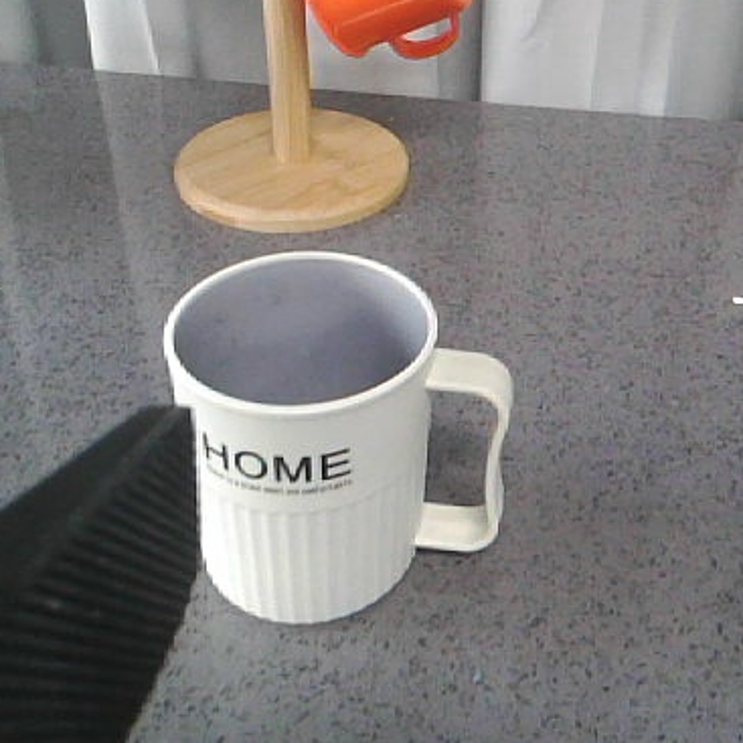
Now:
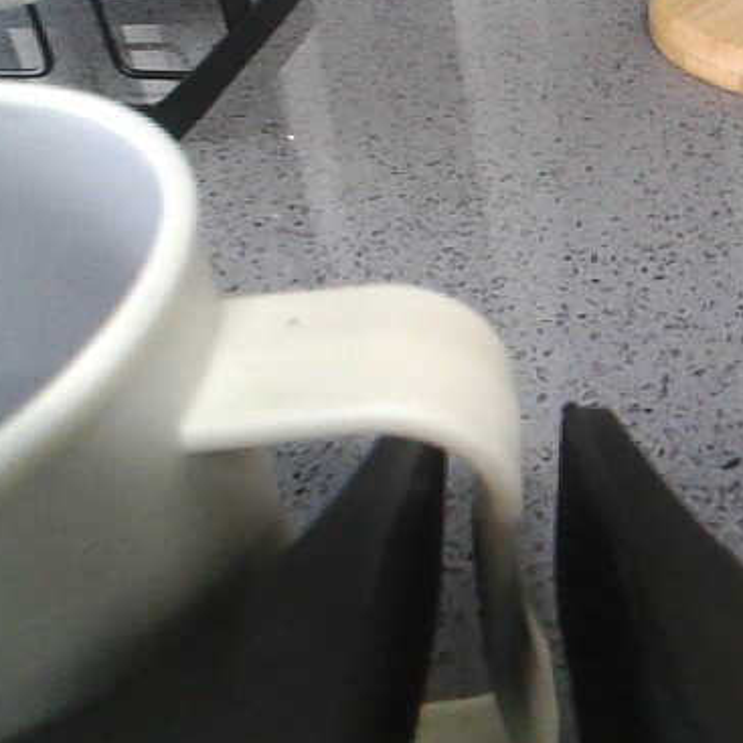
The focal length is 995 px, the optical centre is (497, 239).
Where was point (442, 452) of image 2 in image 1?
on the gripper
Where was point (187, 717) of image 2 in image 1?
on the gripper
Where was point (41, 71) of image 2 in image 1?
out of view
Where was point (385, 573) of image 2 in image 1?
on the gripper
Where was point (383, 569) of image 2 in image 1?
on the gripper
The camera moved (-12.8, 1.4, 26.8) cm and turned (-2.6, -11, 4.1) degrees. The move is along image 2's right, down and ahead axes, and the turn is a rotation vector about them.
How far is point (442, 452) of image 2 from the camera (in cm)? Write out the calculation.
Match in image 1: it moves with the camera, so can't triangulate
Depth: about 10.0 cm
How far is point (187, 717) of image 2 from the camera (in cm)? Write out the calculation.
Match in image 1: it moves with the camera, so can't triangulate
Depth: about 6.0 cm
